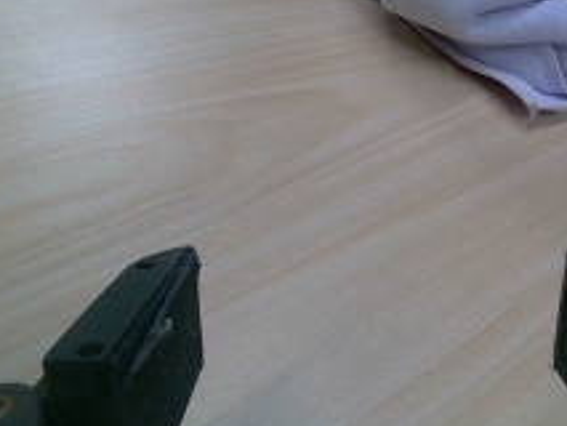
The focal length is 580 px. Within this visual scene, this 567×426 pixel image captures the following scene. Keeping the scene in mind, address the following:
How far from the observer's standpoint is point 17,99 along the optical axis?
199 millimetres

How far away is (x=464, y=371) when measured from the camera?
0.529 ft

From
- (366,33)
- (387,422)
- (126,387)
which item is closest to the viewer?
(126,387)

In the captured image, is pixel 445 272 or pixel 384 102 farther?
pixel 384 102

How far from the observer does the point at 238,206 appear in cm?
18.7

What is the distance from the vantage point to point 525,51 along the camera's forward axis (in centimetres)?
25.9

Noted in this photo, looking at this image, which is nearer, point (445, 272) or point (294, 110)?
point (445, 272)

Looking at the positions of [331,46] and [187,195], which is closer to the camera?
[187,195]

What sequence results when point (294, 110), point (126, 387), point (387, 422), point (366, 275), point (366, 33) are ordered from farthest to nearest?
point (366, 33)
point (294, 110)
point (366, 275)
point (387, 422)
point (126, 387)

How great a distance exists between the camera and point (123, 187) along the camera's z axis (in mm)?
183

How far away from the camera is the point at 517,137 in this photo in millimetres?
244

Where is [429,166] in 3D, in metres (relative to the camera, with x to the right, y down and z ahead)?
(0.056, -0.018, 0.219)

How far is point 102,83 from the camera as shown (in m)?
0.213

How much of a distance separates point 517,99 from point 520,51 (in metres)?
0.021

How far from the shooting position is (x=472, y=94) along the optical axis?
10.22 inches

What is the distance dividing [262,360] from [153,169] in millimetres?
75

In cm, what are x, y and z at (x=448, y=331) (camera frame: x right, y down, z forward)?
(5.0, 3.6, 16.9)

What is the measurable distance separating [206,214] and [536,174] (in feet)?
0.448

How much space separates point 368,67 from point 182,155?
10.3 cm

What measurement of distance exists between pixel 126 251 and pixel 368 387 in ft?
0.256

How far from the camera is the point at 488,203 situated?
21.2 centimetres

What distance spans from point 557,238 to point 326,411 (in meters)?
0.117

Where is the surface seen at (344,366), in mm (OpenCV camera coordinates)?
(17, 42, 155)
